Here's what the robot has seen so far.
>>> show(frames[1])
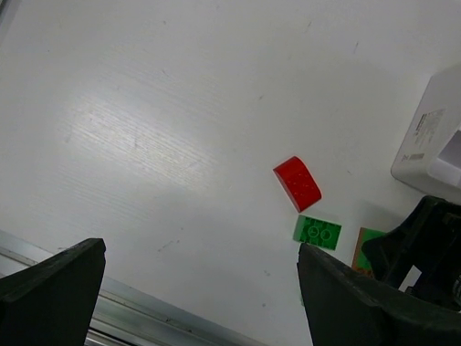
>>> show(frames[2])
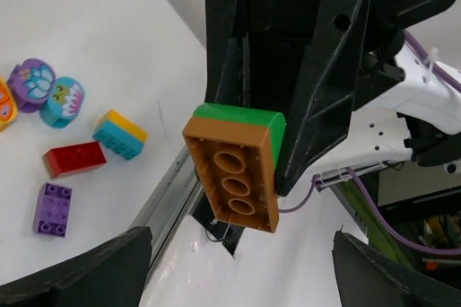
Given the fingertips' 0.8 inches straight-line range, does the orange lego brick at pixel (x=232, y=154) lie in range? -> No
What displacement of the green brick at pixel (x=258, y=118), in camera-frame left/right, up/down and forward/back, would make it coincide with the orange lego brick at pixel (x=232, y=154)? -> Left: 0.4 inches, then down: 0.5 inches, then forward: 0.1 inches
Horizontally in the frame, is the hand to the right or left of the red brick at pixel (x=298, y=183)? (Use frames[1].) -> Left
